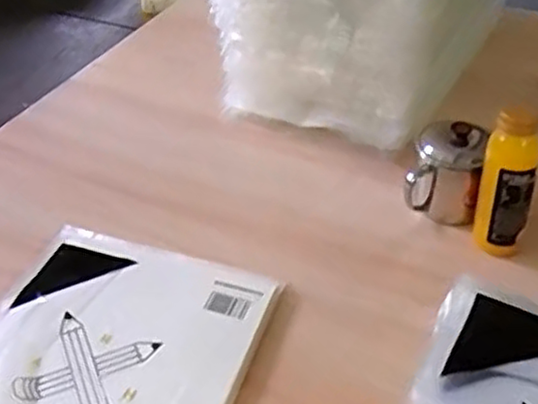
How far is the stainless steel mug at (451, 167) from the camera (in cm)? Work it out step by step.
Edges: (460, 121), (439, 224)
Actual span ≈ 12.2 cm
Span in pixels = sqrt((460 - 439)^2 + (224 - 121)^2) = 105 px
Focal length ≈ 700 px
Distance from the camera = focal length * actual span / span in pixels = 700 * 12.2 / 105 = 81.3 cm
